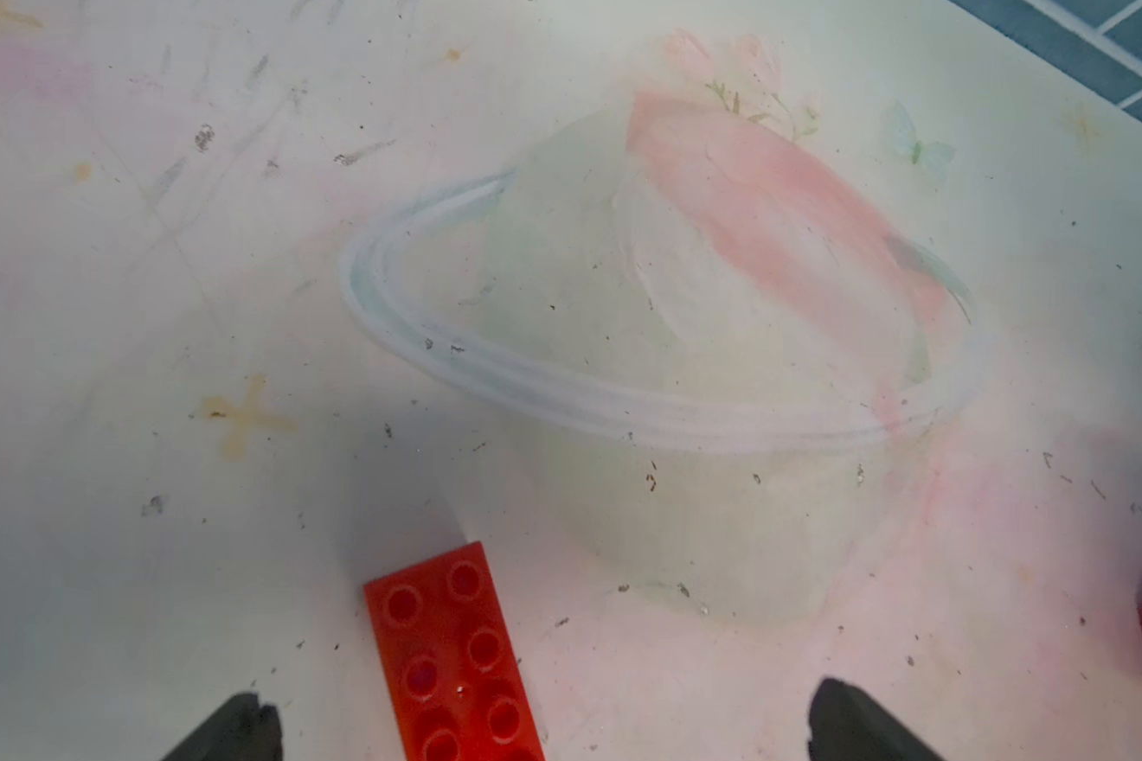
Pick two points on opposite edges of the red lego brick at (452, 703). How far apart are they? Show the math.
Physical size ≈ 3.1 cm
Opposite edges: (397, 720), (522, 683)
Apparent size = √((522 - 397)² + (720 - 683)²) = 130 px
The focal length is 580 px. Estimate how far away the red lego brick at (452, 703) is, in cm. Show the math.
Depth = focal length × physical size / apparent size = 580 × 3.1 / 130 = 13.8 cm
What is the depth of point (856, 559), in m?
0.212
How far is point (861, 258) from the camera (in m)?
0.254
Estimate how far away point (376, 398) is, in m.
0.174
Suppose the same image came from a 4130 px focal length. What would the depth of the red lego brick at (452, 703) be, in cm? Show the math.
Depth = focal length × physical size / apparent size = 4130 × 3.1 / 130 = 98.5 cm
